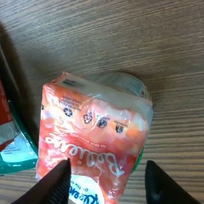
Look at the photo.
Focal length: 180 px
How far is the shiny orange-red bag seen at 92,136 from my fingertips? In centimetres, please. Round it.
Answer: 2
